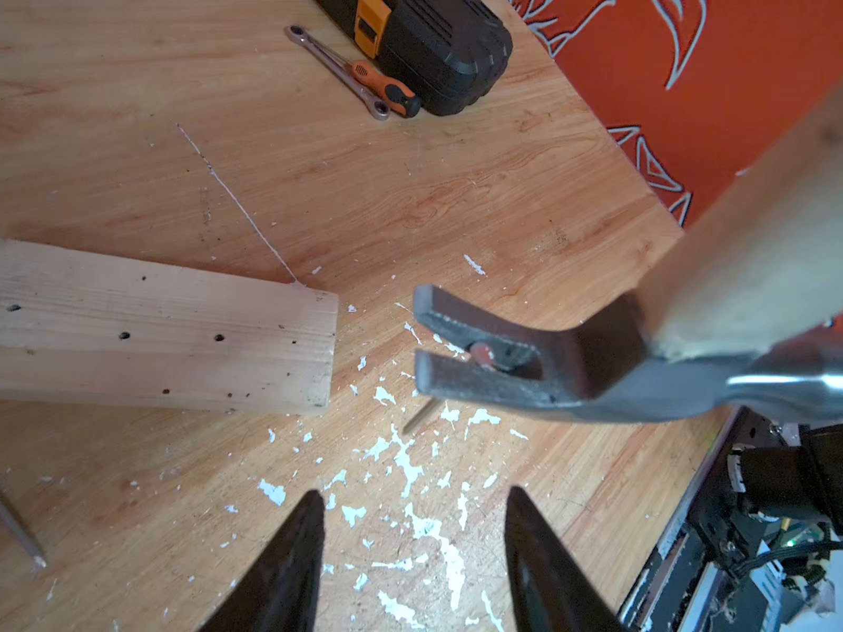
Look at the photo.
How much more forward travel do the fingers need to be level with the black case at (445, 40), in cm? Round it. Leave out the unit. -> 40
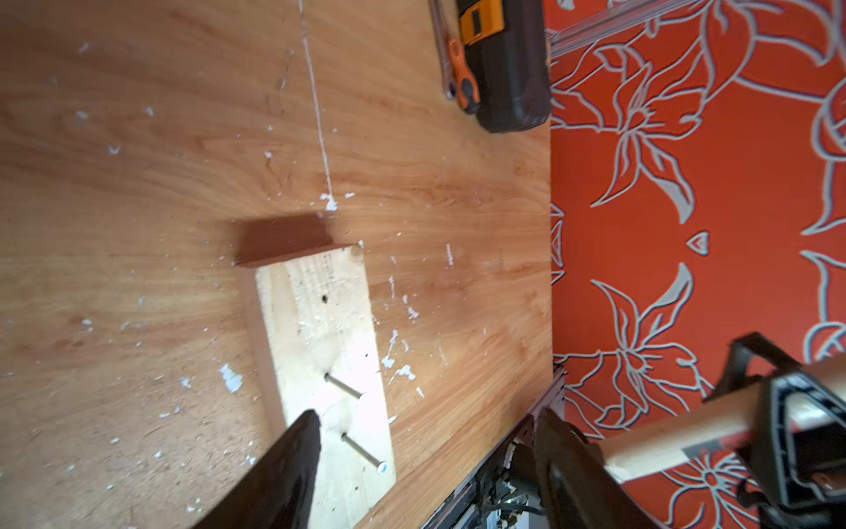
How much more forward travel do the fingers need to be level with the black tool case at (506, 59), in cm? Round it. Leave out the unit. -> 38
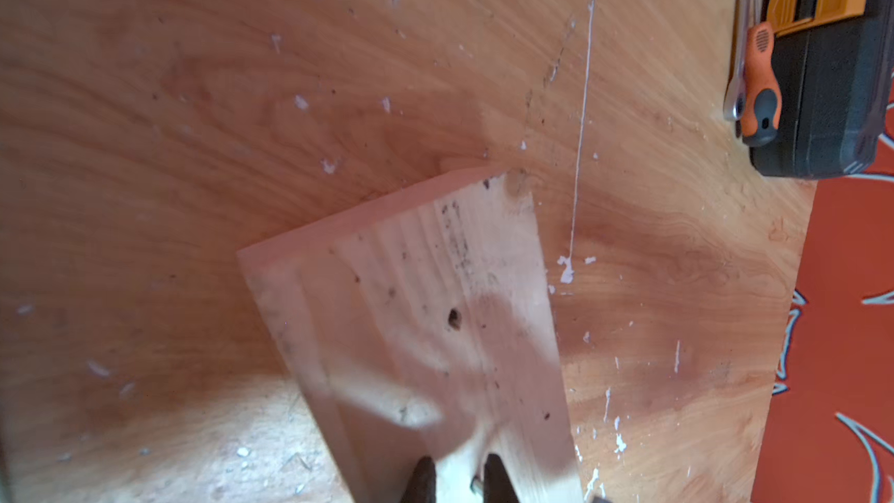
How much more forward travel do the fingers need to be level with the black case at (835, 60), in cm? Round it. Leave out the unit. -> 24
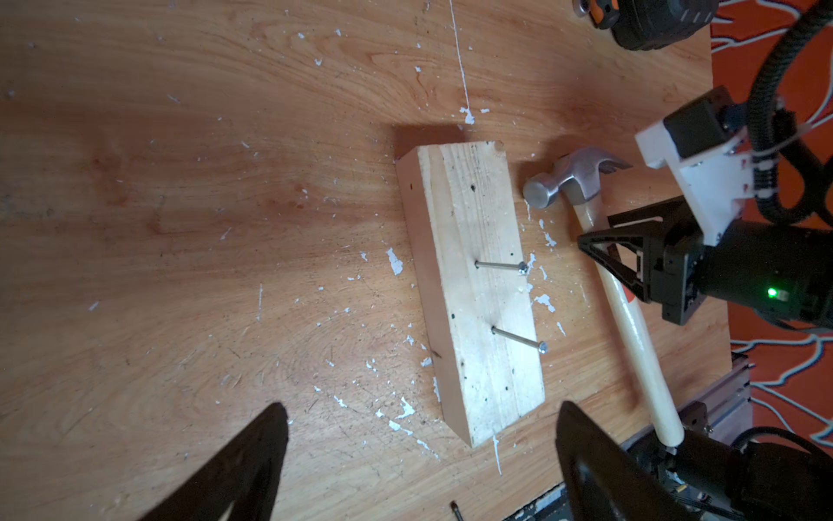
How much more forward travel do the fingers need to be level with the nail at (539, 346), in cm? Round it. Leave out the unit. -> 8
